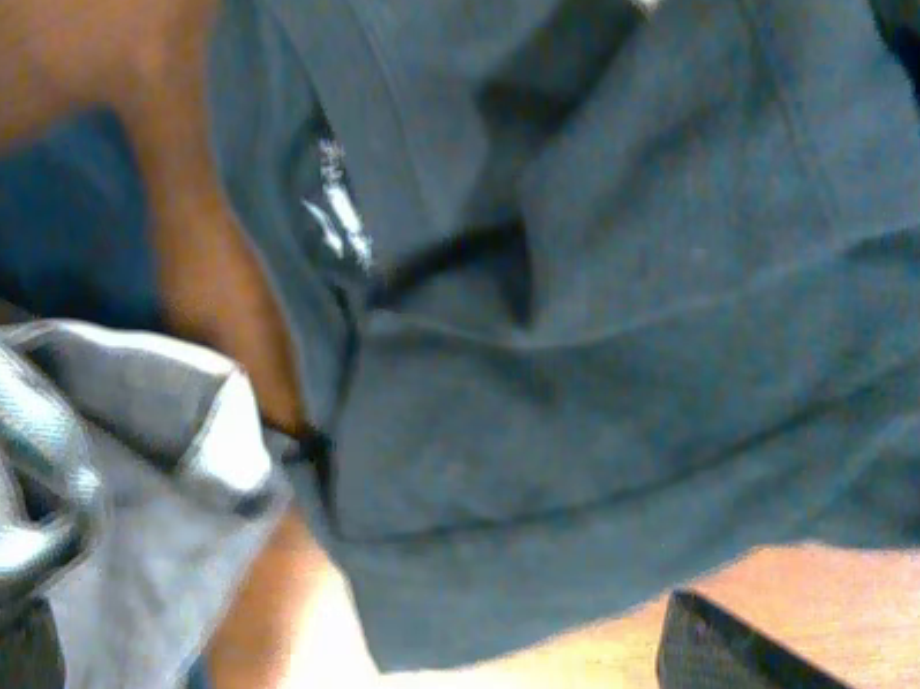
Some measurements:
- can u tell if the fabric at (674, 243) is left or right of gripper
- Right.
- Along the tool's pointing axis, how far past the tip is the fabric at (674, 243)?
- 0.122 metres.
